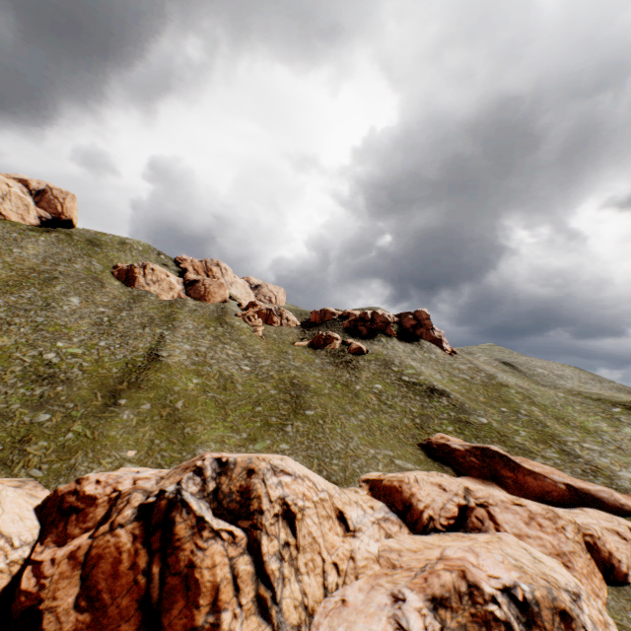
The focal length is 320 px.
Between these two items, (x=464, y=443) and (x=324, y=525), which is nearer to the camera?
(x=324, y=525)

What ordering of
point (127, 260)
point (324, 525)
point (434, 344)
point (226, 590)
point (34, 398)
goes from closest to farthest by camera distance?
1. point (226, 590)
2. point (324, 525)
3. point (34, 398)
4. point (434, 344)
5. point (127, 260)

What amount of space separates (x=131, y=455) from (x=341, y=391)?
2689 centimetres

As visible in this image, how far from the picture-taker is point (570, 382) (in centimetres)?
7181

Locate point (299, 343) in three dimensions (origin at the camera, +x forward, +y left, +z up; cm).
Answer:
(6322, 326, -563)

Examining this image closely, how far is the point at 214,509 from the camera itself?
18.6 metres

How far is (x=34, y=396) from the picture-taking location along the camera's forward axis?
108ft

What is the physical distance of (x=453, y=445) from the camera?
34.4 metres

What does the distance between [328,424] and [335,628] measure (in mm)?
21167

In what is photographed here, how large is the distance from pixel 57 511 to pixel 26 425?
15.7 meters

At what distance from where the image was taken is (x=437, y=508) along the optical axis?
24094 mm

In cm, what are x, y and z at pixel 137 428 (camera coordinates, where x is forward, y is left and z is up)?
(3111, 1755, -1113)

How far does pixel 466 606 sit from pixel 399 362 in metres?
43.3

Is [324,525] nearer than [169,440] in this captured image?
Yes

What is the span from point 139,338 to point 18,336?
14183 millimetres

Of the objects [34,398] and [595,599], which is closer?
[595,599]

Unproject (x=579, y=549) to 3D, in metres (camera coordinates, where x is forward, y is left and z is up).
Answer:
(22.47, -18.78, -16.68)

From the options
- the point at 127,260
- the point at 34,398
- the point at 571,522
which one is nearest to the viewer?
the point at 571,522

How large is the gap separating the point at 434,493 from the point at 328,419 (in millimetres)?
14685

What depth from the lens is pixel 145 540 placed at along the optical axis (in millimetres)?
16375

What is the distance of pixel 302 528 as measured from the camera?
61.5 feet

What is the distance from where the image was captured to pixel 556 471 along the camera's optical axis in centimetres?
3134

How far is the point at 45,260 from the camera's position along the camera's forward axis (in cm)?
6353
